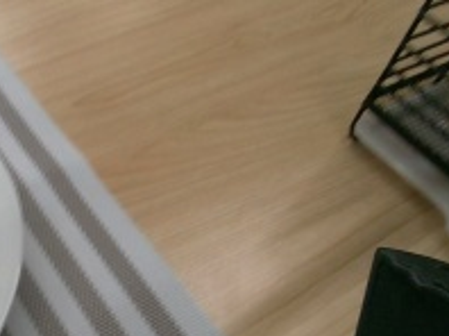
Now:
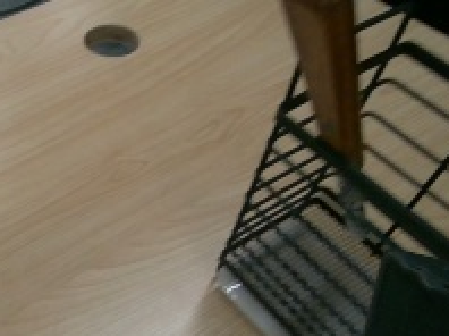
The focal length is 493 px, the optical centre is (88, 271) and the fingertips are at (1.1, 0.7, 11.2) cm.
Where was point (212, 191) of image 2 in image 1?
[339, 63]
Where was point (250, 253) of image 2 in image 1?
[398, 103]
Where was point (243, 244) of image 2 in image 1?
[392, 91]
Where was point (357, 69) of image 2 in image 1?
out of view
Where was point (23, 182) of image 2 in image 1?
[146, 42]
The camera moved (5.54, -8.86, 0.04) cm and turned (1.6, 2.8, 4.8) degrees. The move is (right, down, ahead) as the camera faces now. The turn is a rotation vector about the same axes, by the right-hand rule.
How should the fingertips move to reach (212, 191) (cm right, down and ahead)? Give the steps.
In image 1: (339, 63)
Lens distortion: small
Without the rotation = (339, 63) rotated by (-1.6, -2.8, -4.8) degrees = (290, 65)
Disparity in y = 65 - 191 = -126 px
Pixels from centre = 65 - 271 = -206 px
Depth = (focal length · move down - pixels from centre · move ahead) / disparity = (493 · (-8.86) - (-206) · 0.04) / (-126) = (-4367.98 - (-8.24)) / (-126) = -4359.74 / (-126) = 34.6 cm
Right of the camera = (x - centre x) · depth / focal length = (212 - 88) · 34.6 / 493 = 8.7 cm
Down from the camera = (y - centre y) · depth / focal length = (191 - 271) · 34.6 / 493 = -5.6 cm
Offset = (right, down, depth) - fingertips = (8.7, -5.6, 34.6) - (1.1, 0.7, 11.2) = (7.6, -6.3, 23.4) cm
Would the fingertips close on that exact spot? no
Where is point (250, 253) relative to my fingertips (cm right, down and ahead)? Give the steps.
In image 1: (398, 103)
Lens distortion: small
Without the rotation = (398, 103) rotated by (-1.6, -2.8, -4.8) degrees = (349, 99)
Disparity in y = 99 - 253 = -154 px
Pixels from centre = 99 - 271 = -172 px
Depth = (focal length · move down - pixels from centre · move ahead) / disparity = (493 · (-8.86) - (-172) · 0.04) / (-154) = (-4367.98 - (-6.88)) / (-154) = -4361.1 / (-154) = 28.3 cm
Right of the camera = (x - centre x) · depth / focal length = (250 - 88) · 28.3 / 493 = 9.3 cm
Down from the camera = (y - centre y) · depth / focal length = (253 - 271) · 28.3 / 493 = -1.0 cm
Offset = (right, down, depth) - fingertips = (9.3, -1.0, 28.3) - (1.1, 0.7, 11.2) = (8.2, -1.7, 17.1) cm
Would the fingertips close on that exact spot? no
